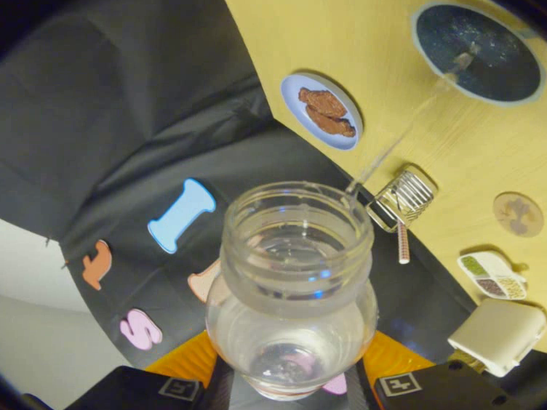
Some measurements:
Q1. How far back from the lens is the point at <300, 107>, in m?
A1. 0.494 m

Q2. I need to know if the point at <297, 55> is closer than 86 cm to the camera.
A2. Yes

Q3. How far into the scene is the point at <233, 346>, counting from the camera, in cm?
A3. 7.8 cm

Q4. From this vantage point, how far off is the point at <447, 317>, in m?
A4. 0.553 m

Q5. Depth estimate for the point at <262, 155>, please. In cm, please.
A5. 82.4 cm

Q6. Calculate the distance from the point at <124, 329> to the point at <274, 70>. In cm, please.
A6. 127.2 cm

